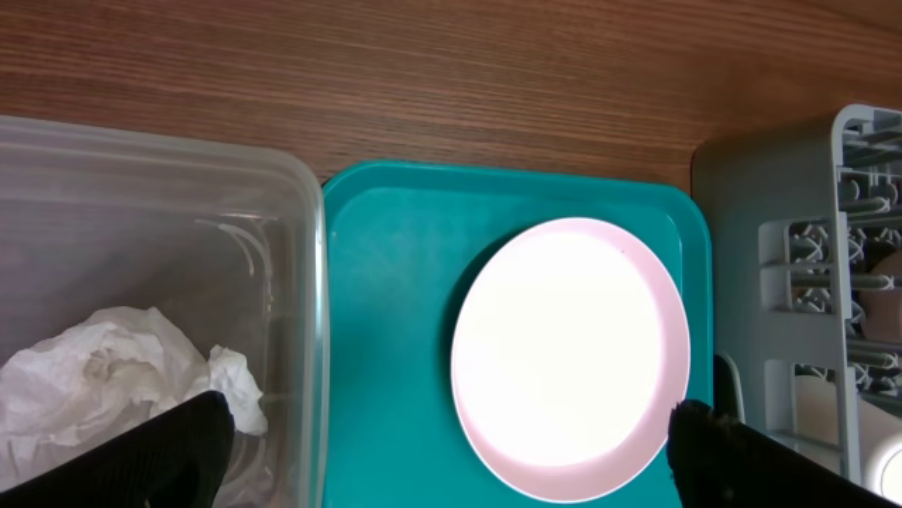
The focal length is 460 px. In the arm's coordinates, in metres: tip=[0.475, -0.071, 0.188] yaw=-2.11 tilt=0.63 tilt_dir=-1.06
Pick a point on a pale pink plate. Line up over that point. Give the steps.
Pale pink plate: at (571, 346)
Where the gripper would land: (341, 333)
Gap right in the picture ~ 0.160 m
Gap up in the picture ~ -0.012 m
Picture right, in the arm's axes = (cos(yaw), sin(yaw)) = (cos(-2.11), sin(-2.11)) = (-0.513, -0.858)
Picture up, in the arm's axes = (-sin(yaw), cos(yaw)) = (0.858, -0.513)
Move = gap right * picture right + gap up * picture up = 0.160 * (-0.513, -0.858) + (-0.012) * (0.858, -0.513) = (-0.092, -0.131) m
New position = tip + move = (0.475, -0.071) + (-0.092, -0.131) = (0.383, -0.202) m
Distance to move = sqrt((-0.092)**2 + (-0.131)**2) = 0.160 m
Lined up before moving (within 0.02 m)? 0.160 >= 0.02, so no
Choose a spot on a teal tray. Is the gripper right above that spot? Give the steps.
Teal tray: at (420, 218)
Where the gripper would land: (341, 333)
Gap right in the picture ~ 0.047 m
Gap up in the picture ~ 0.073 m
Picture right, in the arm's axes = (cos(yaw), sin(yaw)) = (cos(-2.11), sin(-2.11)) = (-0.513, -0.858)
Picture up, in the arm's axes = (-sin(yaw), cos(yaw)) = (0.858, -0.513)
Move = gap right * picture right + gap up * picture up = 0.047 * (-0.513, -0.858) + 0.073 * (0.858, -0.513) = (0.039, -0.078) m
New position = tip + move = (0.475, -0.071) + (0.039, -0.078) = (0.514, -0.149) m
Distance to move = sqrt(0.039**2 + (-0.078)**2) = 0.087 m
Lined up (within 0.02 m)? 0.087 >= 0.02, so no
